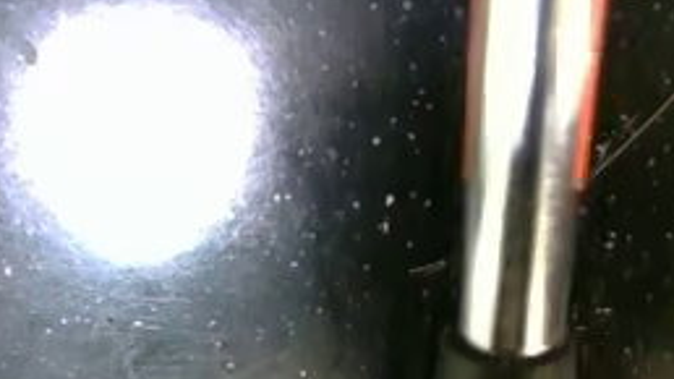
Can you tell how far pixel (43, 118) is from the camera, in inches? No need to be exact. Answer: approximately 3 in
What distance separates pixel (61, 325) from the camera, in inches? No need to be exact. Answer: approximately 4 in
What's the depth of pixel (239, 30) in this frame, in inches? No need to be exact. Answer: approximately 3 in
